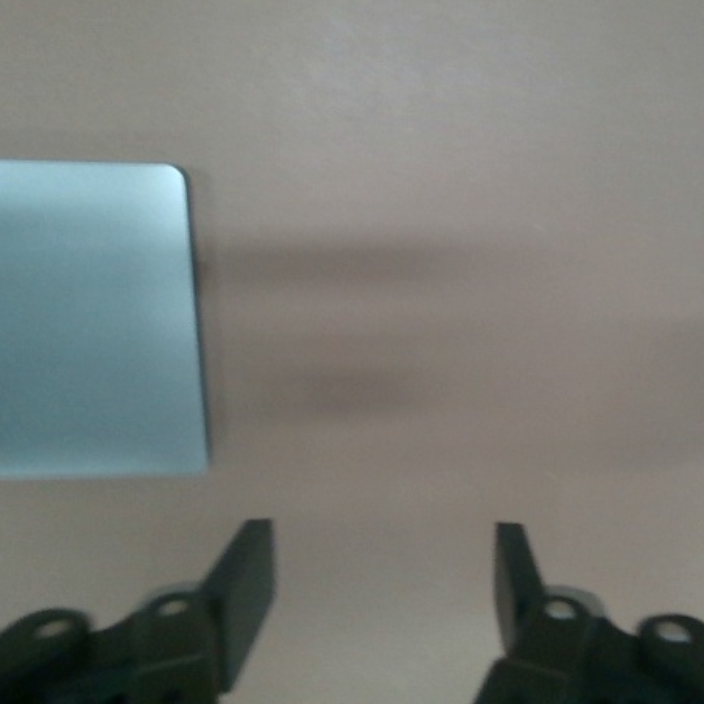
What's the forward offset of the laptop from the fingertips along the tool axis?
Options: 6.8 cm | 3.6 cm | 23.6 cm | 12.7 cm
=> 23.6 cm
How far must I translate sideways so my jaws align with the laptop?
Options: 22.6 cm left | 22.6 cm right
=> 22.6 cm left
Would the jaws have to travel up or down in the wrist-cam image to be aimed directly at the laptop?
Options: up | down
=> up
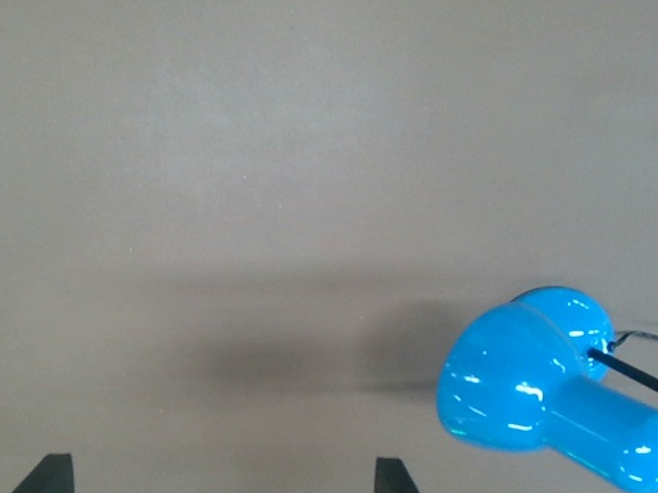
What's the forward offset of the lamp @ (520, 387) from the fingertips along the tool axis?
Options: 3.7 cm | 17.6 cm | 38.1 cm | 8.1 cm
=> 17.6 cm
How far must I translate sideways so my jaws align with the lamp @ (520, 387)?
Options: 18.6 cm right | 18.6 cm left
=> 18.6 cm right
